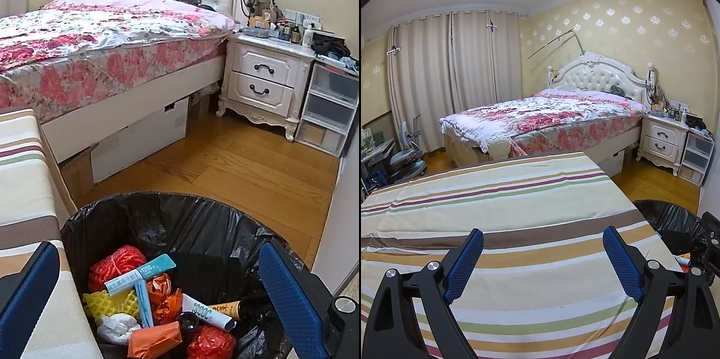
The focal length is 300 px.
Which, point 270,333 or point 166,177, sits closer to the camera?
point 270,333

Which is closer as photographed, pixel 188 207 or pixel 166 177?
pixel 188 207

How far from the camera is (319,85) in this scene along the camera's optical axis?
152.8 cm

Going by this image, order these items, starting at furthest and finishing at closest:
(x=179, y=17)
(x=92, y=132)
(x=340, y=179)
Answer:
1. (x=179, y=17)
2. (x=340, y=179)
3. (x=92, y=132)

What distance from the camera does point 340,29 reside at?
158.1 cm

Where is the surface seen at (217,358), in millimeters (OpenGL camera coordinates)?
(41, -183, -262)

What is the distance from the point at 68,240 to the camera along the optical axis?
31.4cm

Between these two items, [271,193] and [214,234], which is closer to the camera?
[214,234]

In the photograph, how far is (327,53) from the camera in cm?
143.9

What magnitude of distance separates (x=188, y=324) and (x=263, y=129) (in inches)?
66.64

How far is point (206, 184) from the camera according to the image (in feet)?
4.351

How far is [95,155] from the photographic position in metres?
1.165

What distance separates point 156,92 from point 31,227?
3.748 feet

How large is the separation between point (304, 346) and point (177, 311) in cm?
28.6

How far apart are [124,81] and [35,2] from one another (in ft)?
8.558

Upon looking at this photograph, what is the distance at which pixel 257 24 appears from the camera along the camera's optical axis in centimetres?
171.6

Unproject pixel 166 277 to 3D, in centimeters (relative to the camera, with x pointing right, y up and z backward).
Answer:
(-1.4, -11.8, -34.6)

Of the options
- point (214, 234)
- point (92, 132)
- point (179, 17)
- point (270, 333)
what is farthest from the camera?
point (179, 17)

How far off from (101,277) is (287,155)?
4.825 ft

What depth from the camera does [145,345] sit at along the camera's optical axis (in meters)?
0.258

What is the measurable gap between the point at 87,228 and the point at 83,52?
0.711m

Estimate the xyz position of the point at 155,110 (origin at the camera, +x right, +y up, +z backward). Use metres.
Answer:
(-0.111, 0.314, -1.332)

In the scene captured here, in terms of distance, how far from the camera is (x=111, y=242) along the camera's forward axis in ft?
1.217
